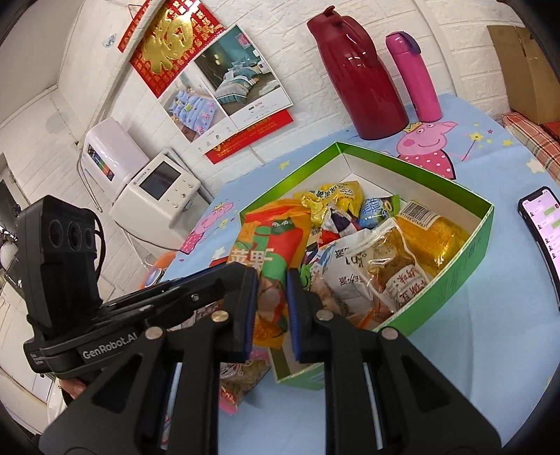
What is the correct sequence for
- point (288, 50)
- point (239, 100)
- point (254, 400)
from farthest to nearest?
point (239, 100)
point (288, 50)
point (254, 400)

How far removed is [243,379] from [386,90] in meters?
0.52

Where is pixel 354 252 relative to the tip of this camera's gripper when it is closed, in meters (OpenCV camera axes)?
(0.082, -0.005, 0.071)

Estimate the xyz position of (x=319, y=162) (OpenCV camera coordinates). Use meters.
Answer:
(0.082, -0.095, 0.344)

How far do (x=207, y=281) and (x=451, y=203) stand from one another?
0.714 feet

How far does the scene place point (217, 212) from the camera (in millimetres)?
656

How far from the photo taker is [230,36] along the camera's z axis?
1.333 ft

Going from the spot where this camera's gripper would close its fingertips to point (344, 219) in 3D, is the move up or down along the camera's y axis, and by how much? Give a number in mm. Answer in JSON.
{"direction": "up", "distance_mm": 37}

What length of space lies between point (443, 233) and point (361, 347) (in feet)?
0.46

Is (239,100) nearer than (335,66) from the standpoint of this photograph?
No

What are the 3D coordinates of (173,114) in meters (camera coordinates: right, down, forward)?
(-0.339, -0.370, 0.637)

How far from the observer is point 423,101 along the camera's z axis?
30.1 centimetres

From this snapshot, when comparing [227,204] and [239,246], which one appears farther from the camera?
[227,204]

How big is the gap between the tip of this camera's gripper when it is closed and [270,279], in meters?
0.02

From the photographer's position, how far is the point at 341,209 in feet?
0.80

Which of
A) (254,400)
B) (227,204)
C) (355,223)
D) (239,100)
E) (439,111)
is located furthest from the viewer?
(227,204)

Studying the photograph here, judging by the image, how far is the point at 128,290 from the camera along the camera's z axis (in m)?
0.91

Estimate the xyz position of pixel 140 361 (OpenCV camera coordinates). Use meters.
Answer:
(-0.044, 0.048, 0.051)

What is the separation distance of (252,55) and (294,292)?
0.58 meters

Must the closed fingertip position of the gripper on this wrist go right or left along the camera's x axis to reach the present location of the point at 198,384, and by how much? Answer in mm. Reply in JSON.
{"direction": "left", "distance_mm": 21}

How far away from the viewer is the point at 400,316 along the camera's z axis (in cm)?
10.7

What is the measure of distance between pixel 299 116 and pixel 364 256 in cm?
49.0

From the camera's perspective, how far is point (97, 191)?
883 millimetres

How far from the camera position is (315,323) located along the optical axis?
75 mm

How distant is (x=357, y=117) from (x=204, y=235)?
494 mm

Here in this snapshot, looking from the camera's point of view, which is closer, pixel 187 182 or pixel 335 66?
pixel 335 66

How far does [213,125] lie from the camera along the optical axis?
2.061 feet
